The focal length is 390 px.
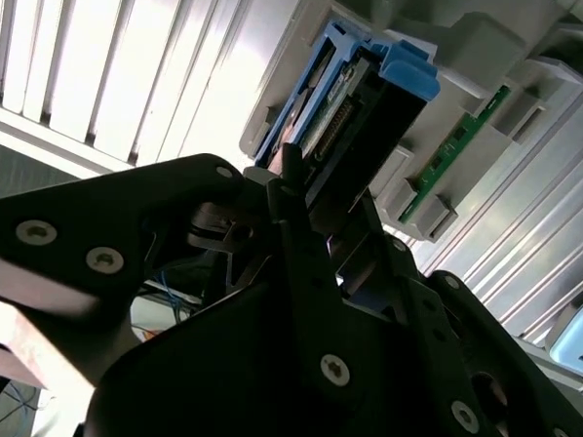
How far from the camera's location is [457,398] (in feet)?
0.239

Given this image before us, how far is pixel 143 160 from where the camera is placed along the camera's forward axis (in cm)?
35.1

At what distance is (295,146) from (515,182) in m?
0.291

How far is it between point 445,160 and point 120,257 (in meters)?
0.298

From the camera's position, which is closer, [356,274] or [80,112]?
[356,274]

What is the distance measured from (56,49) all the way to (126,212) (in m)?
0.300

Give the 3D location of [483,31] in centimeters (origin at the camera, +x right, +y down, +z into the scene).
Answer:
(8.2, -8.0, 16.2)

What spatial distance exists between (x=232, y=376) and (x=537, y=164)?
37.2 centimetres

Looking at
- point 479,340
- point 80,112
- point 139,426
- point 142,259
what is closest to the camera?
point 139,426

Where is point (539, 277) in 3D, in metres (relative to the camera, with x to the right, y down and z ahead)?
(0.266, 0.063, 0.411)

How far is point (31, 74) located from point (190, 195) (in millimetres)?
309

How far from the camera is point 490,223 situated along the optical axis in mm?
378

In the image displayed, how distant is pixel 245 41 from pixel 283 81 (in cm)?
4.2

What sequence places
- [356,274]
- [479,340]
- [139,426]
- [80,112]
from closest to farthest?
[139,426] < [479,340] < [356,274] < [80,112]

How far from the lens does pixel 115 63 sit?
1.013 feet

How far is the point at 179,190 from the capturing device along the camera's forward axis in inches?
3.78

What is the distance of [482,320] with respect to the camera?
0.360 feet

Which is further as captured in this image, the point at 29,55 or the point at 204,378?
the point at 29,55

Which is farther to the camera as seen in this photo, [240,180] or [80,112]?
[80,112]

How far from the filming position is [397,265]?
0.371 ft

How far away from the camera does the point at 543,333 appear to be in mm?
452

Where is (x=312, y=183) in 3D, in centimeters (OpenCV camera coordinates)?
(0.7, -1.2, 13.5)

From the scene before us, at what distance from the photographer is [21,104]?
327mm
